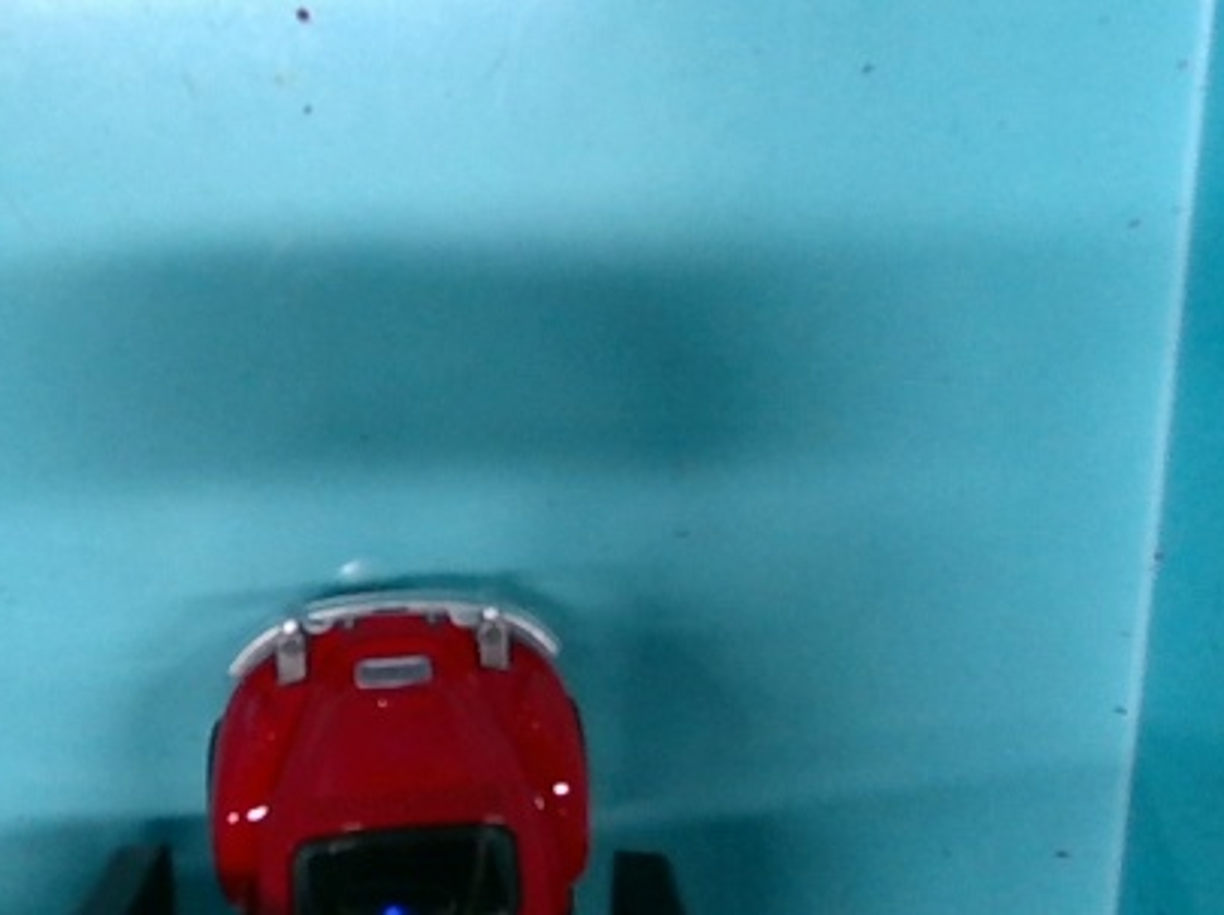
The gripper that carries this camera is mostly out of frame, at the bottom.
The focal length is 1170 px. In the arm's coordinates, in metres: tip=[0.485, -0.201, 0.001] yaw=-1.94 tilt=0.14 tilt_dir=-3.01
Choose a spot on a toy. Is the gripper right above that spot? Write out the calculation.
Toy: pixel (400, 880)
Where the gripper would land: (398, 913)
Gap right in the image ≈ 0.001 m
Gap up in the image ≈ 0.026 m
Image right, in the arm's axes = (cos(yaw), sin(yaw)) = (cos(-1.94), sin(-1.94)) = (-0.361, -0.933)
Image up, in the arm's axes = (-sin(yaw), cos(yaw)) = (0.933, -0.361)
Move = gap right × image right + gap up × image up = 0.001 × (-0.361, -0.933) + 0.026 × (0.933, -0.361) = (0.024, -0.010) m
New position = tip + move = (0.485, -0.201) + (0.024, -0.010) = (0.509, -0.211) m
Length of the move = √(0.024² + (-0.010)²) = 0.026 m
Lined up (within 0.02 m)? 0.026 ≥ 0.02, so no
